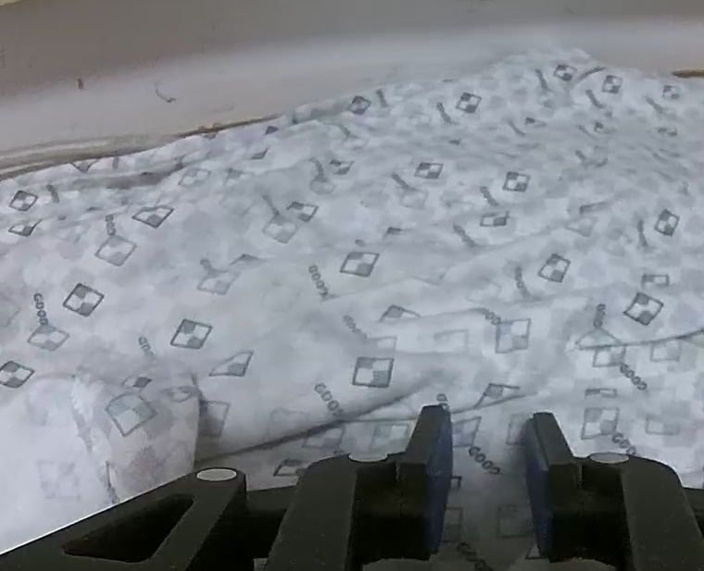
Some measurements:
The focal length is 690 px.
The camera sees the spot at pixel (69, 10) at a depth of 26.5cm.
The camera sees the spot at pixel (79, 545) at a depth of 8.0cm.
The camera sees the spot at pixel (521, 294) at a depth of 20.4cm.
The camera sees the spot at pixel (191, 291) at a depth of 20.3cm.
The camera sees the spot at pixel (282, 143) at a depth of 27.5cm.
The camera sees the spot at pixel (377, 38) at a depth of 32.7cm.
